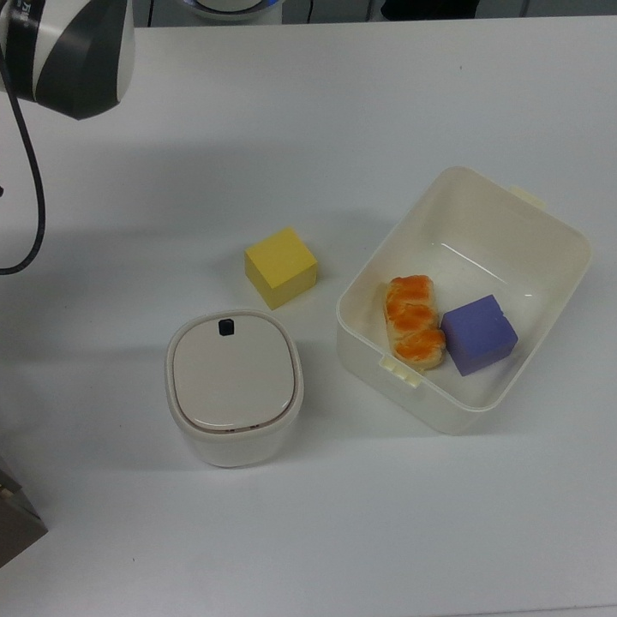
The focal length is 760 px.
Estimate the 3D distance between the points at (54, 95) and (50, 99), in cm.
0.7
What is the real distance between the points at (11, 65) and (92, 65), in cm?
6.2
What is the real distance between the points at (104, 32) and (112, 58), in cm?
2.0
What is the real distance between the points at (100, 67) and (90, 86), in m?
0.017
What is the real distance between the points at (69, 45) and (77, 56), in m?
0.009
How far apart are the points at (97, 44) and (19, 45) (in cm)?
5.8
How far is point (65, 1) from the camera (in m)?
0.578
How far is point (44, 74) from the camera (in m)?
0.586
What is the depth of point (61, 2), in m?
0.576
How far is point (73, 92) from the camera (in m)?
0.592
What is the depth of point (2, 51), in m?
0.575
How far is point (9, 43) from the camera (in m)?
0.572
